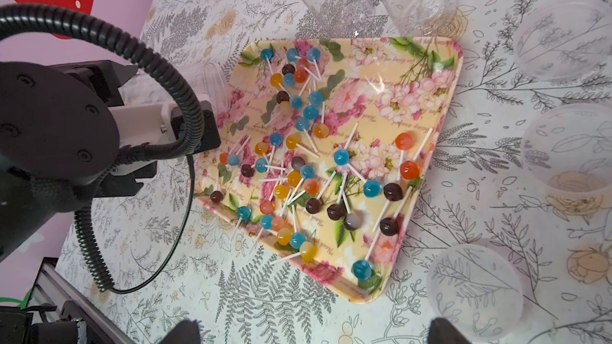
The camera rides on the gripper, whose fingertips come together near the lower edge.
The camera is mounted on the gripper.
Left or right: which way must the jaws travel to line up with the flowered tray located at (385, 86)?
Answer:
The flowered tray? right.
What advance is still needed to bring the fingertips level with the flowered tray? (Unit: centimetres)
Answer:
Roughly 22.6 centimetres.
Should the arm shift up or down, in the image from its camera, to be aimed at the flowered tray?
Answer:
Go up to aim at the flowered tray.
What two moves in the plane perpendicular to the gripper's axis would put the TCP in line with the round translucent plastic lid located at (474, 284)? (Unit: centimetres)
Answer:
It's 10.9 centimetres to the right and 6.7 centimetres down.
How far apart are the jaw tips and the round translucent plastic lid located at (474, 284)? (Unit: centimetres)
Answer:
15.5 centimetres in a straight line.
